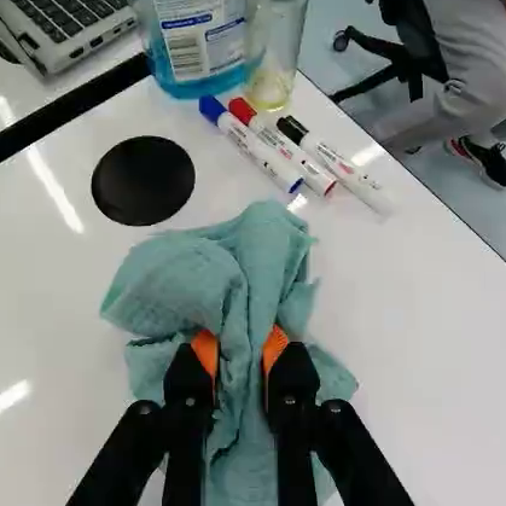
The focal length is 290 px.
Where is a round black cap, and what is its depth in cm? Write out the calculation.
Pixel: (145, 176)
Opposite edges: (92, 181), (193, 181)
Span in the image = 193 - 92 = 101 px
True span ≈ 8.9 cm
Distance = focal length · true span / span in the image = 290 · 8.9 / 101 = 25.6 cm
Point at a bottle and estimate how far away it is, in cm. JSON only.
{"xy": [275, 7], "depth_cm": 19.1}
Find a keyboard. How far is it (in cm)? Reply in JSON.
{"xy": [62, 9], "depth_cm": 27.7}
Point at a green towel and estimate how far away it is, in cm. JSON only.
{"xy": [227, 279], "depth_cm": 13.0}
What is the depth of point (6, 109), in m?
0.270
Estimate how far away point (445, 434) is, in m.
0.197
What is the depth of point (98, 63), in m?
0.281
